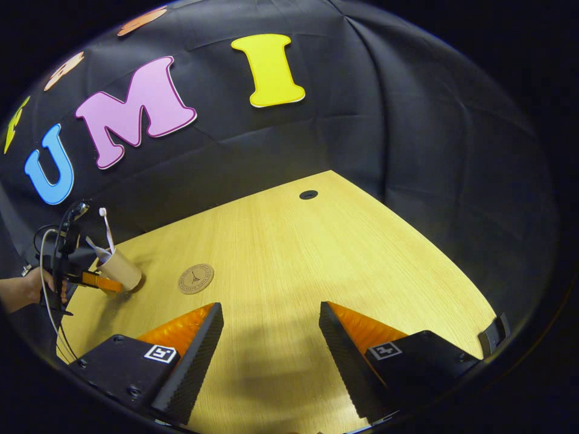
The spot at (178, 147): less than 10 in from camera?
no

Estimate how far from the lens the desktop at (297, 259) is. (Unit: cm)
33.8 cm

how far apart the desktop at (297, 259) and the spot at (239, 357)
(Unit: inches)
8.3 in

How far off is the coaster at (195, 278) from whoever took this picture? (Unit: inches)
13.4 in

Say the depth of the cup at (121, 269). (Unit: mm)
295 mm

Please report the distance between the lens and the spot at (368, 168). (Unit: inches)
25.0 in

